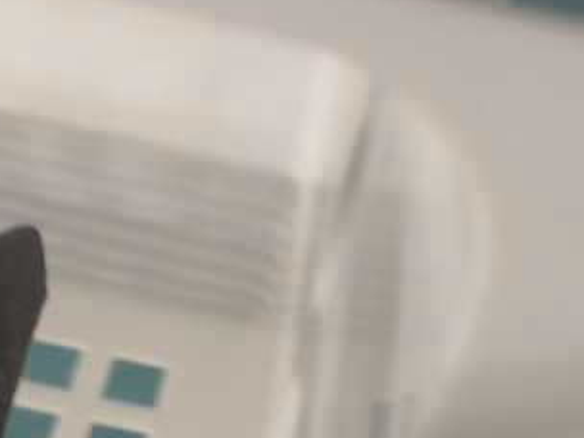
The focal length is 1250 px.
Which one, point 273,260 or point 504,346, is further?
point 273,260

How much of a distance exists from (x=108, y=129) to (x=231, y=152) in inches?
0.80

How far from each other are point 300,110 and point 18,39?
46 millimetres

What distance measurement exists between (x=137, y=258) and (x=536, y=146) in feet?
0.506

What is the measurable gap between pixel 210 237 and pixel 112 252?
1.7cm

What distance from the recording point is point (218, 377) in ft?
0.689

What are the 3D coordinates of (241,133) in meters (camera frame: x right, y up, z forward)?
(-0.008, 0.014, 0.202)

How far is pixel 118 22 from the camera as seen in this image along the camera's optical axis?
0.628 ft

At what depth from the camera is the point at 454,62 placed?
64 millimetres

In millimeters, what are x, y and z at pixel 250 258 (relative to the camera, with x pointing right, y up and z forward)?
(-7, -7, 215)

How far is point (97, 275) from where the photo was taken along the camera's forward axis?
21.8 centimetres

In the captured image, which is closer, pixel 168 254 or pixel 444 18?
pixel 444 18

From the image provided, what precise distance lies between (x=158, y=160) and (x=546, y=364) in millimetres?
138

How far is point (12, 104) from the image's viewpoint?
0.201 metres

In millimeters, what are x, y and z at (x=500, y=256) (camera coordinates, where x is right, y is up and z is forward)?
(12, -2, 71)

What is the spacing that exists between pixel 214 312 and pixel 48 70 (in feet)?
0.171

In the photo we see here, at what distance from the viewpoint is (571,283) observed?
7.1cm

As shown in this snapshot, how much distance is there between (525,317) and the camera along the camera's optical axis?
0.073 metres

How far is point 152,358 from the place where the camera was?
0.210 m

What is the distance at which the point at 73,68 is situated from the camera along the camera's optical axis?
0.646 feet

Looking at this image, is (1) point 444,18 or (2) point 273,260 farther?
(2) point 273,260
